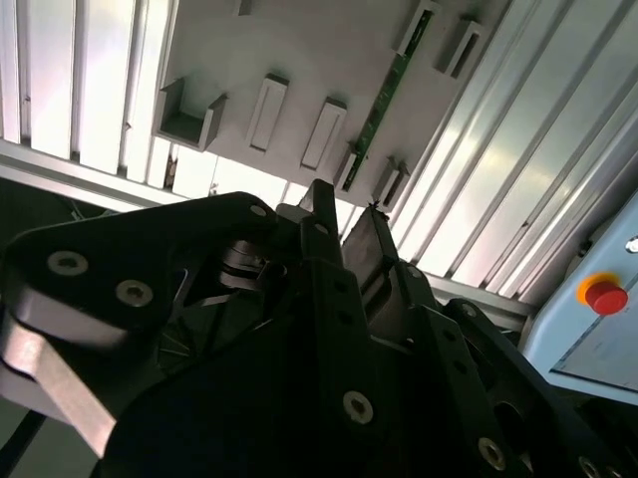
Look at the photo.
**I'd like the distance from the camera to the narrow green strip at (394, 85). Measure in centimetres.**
27.7 cm

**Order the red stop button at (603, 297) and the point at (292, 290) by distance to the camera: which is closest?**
the point at (292, 290)

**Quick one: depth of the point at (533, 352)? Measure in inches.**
15.3 in

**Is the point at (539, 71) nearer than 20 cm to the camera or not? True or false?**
false

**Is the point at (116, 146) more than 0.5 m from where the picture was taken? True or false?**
false

